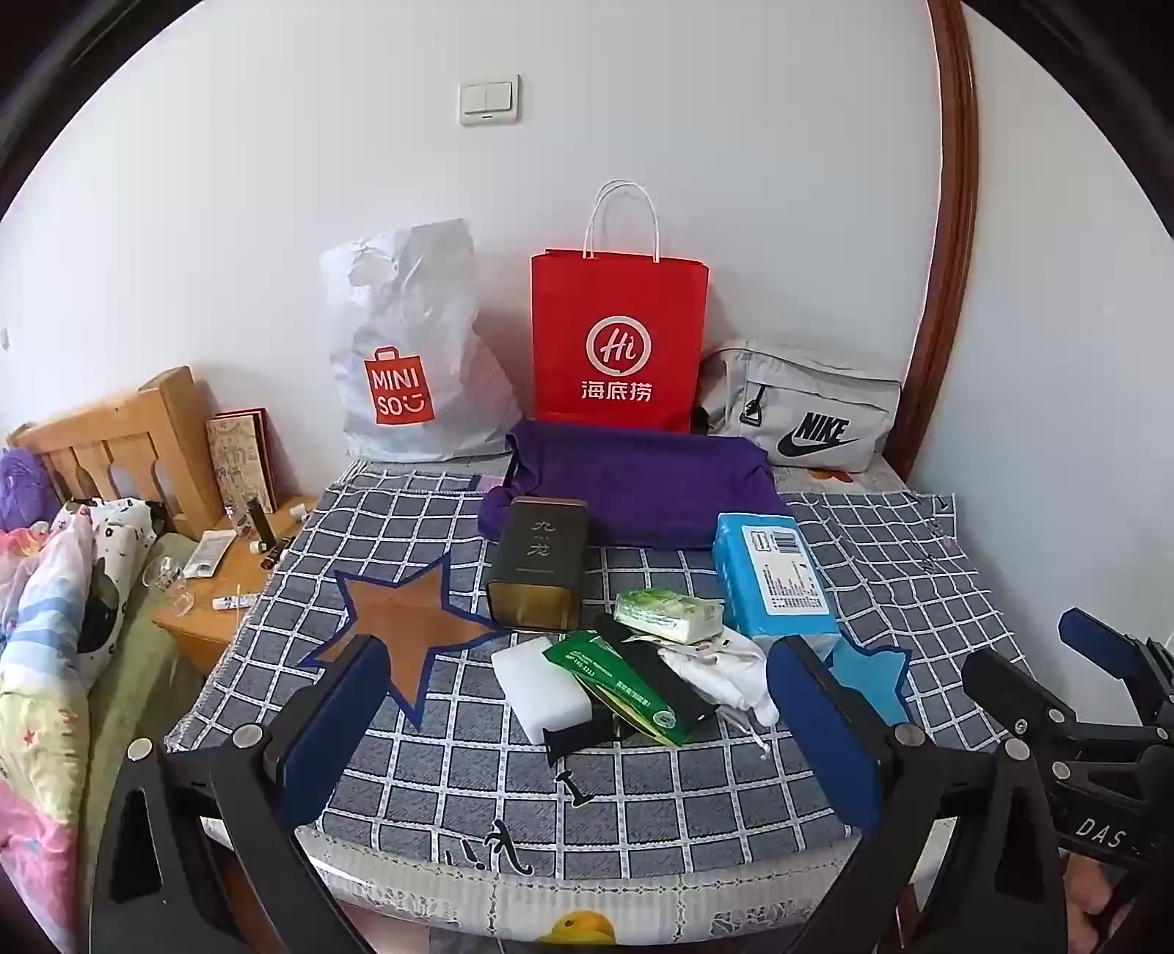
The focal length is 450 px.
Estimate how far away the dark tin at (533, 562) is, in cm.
38.6
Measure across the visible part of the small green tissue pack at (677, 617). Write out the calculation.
Actual size ≈ 9.0 cm
Edge pixels: (615, 604), (723, 628)
Size in the image = √((723 - 615)² + (628 - 604)²) = 111 px
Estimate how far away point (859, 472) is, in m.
0.66
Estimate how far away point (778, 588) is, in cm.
36.9
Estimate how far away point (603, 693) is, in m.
0.30
